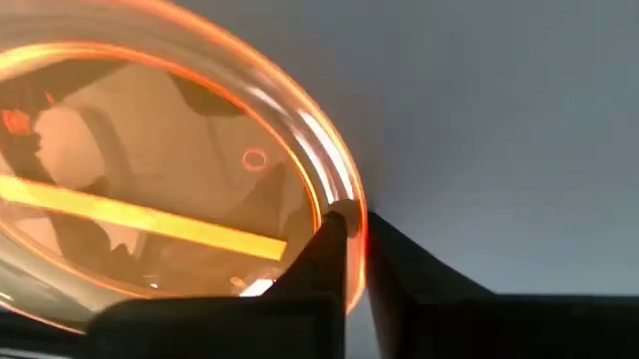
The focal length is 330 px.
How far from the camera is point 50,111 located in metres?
0.09

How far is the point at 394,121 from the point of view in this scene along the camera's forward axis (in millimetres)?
81

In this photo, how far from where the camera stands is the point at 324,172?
0.10m

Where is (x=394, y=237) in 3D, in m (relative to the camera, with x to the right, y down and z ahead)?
(0.019, 0.015, 0.084)

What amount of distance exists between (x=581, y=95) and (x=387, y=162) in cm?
4.6

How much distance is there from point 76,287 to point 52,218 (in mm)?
39

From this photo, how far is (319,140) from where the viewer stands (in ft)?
0.29

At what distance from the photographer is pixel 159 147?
0.10 meters

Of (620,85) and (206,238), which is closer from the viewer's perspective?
(620,85)

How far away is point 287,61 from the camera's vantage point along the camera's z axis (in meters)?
0.08

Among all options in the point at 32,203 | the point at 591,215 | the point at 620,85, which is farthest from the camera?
the point at 32,203

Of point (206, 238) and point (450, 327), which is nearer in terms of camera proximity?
point (450, 327)

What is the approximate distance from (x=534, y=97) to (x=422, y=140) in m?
0.03

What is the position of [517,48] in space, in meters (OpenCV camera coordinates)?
(0.042, -0.028, 0.068)

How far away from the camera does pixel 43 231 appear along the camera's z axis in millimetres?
125

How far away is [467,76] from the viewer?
0.239 feet

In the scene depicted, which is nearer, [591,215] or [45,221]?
[591,215]

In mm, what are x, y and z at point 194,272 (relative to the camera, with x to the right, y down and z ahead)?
(-49, 36, 128)

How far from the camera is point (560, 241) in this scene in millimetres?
100

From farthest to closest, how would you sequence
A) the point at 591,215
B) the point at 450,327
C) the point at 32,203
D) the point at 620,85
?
the point at 32,203 → the point at 591,215 → the point at 620,85 → the point at 450,327

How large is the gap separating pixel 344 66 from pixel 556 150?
57mm

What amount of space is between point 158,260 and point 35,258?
0.178 ft
